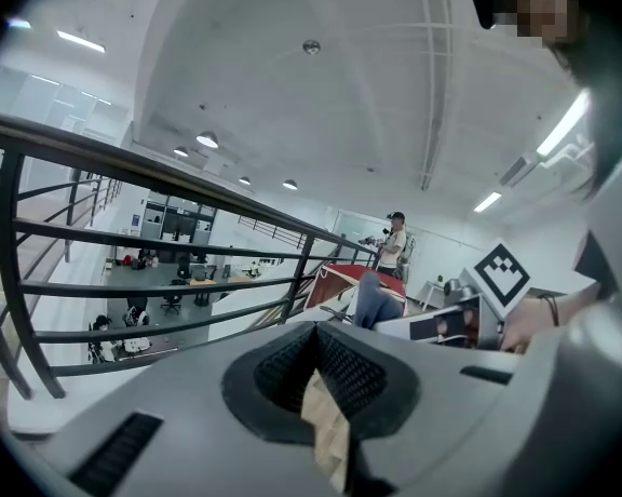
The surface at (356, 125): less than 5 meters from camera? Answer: yes
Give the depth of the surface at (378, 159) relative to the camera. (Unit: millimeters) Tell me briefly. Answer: The range from the camera to the surface at (378, 159) is 4241 millimeters.
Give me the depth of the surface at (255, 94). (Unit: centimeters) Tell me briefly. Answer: The surface at (255, 94) sits 276.7 centimeters from the camera.
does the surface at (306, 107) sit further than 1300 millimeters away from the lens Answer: yes
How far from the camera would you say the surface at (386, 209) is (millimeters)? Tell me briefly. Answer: The range from the camera to the surface at (386, 209) is 5263 millimeters.
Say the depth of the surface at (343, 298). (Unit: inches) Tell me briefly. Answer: The camera sees the surface at (343, 298) at a depth of 107.2 inches.
